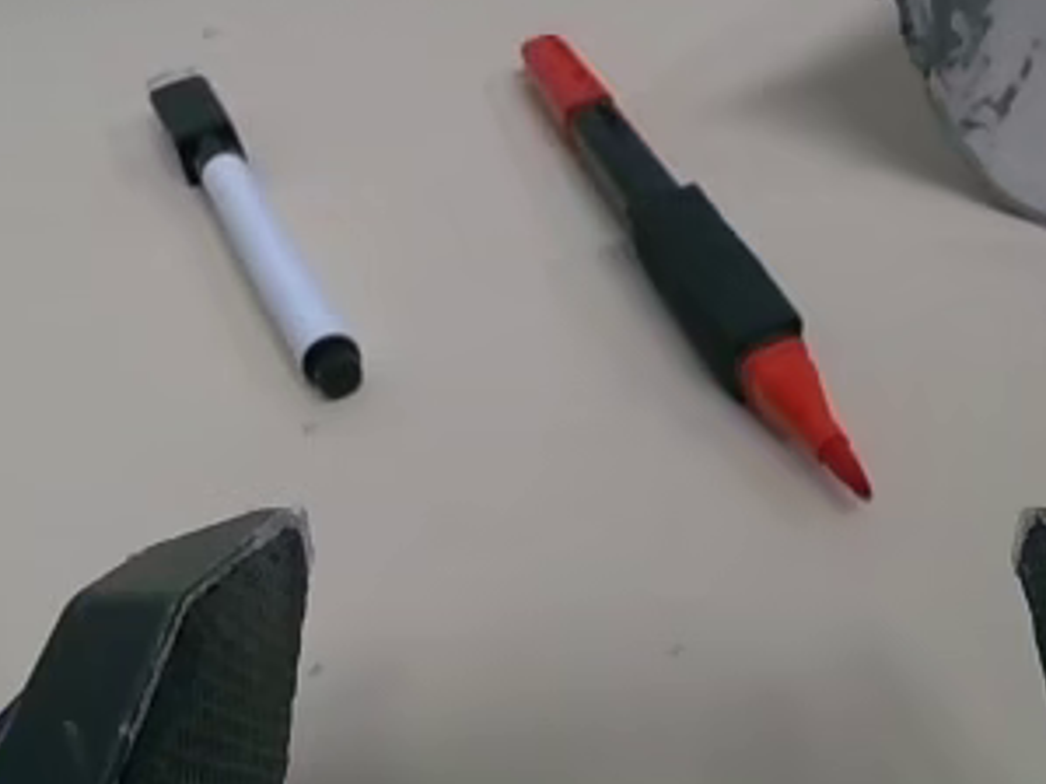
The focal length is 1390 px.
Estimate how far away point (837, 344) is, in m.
0.201
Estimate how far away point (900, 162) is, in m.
0.232
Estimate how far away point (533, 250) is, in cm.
23.2
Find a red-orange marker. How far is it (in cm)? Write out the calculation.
Position in the image: (729, 306)
Edges: (664, 296), (740, 240)
Span in the image = sqrt((740 - 664)**2 + (296 - 240)**2) = 94 px
True span ~ 1.4 cm
Depth = focal length * true span / span in the image = 1390 * 1.4 / 94 = 20.7 cm
